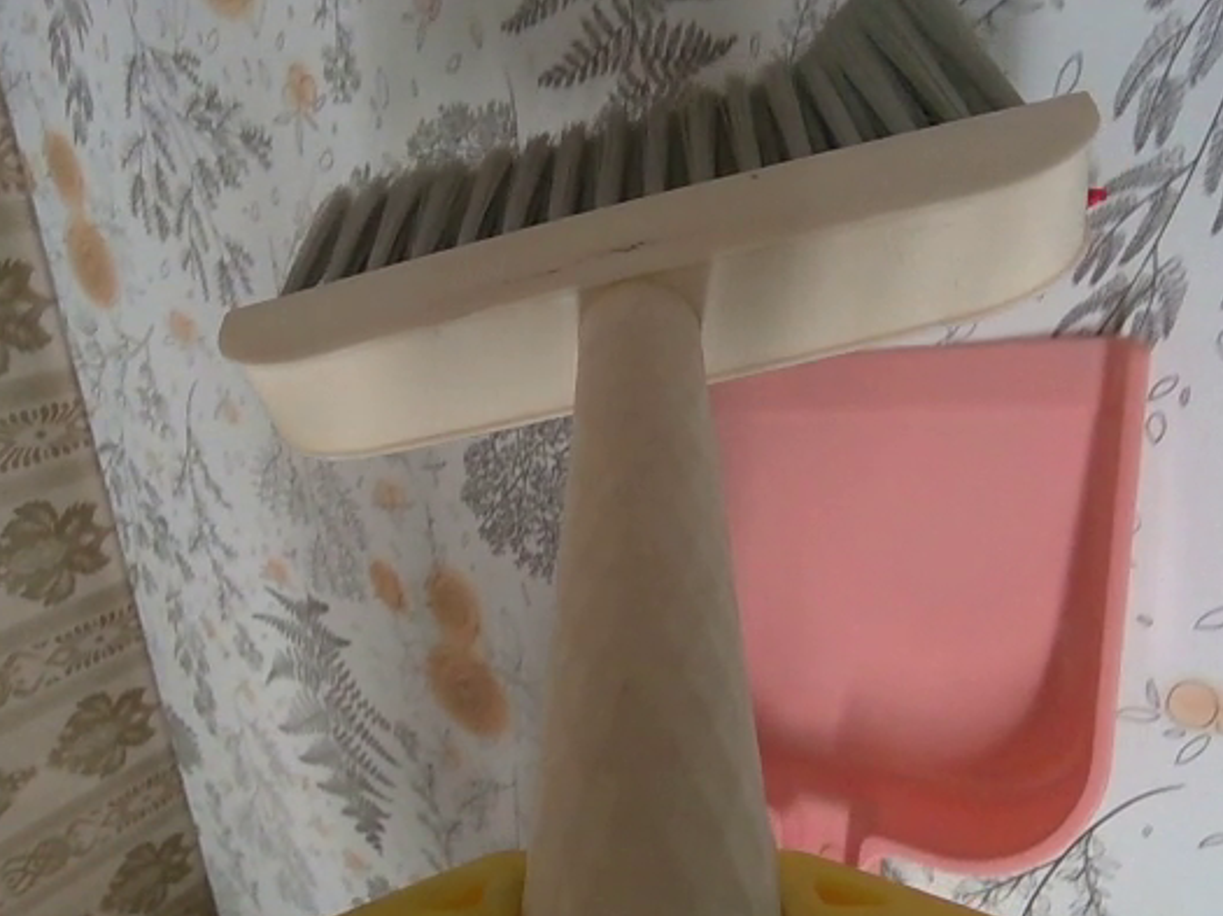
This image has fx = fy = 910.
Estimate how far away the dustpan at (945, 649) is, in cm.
22.9
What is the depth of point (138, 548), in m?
0.510
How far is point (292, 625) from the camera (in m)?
0.447
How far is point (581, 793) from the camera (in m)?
0.081
